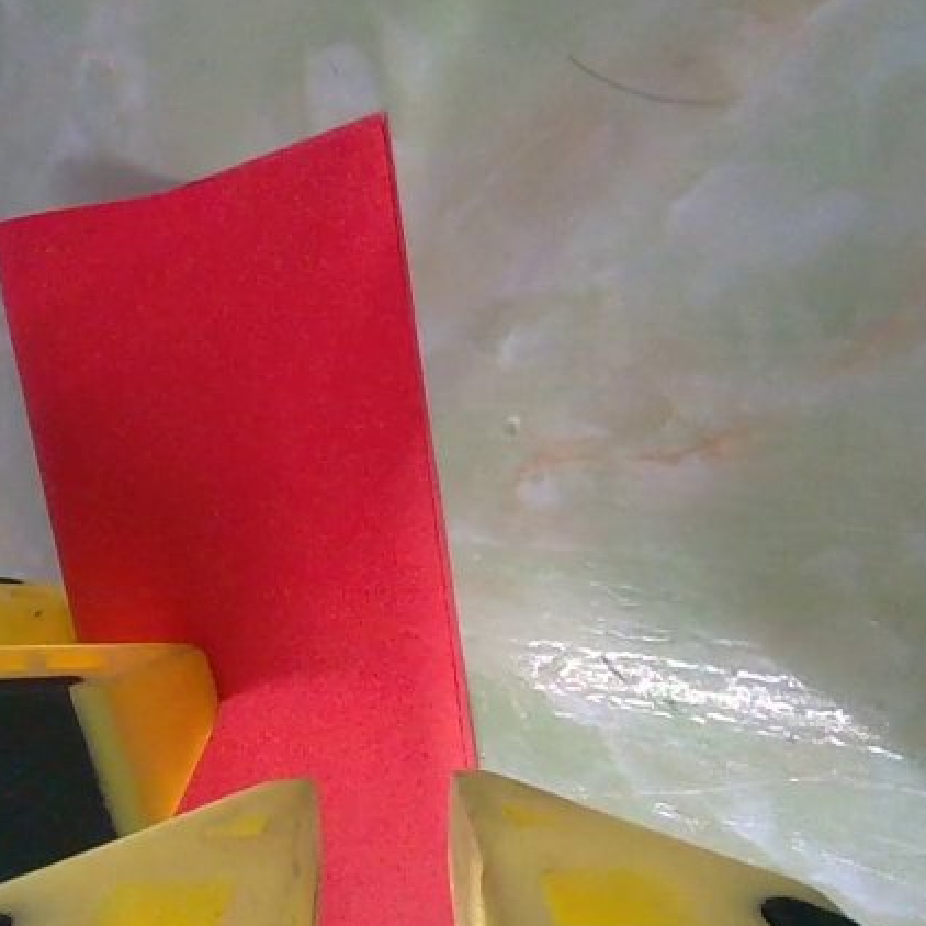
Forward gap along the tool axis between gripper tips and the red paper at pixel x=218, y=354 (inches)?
3.1
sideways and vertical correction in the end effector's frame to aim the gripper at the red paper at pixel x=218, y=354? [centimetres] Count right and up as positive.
(-2.9, 2.9)
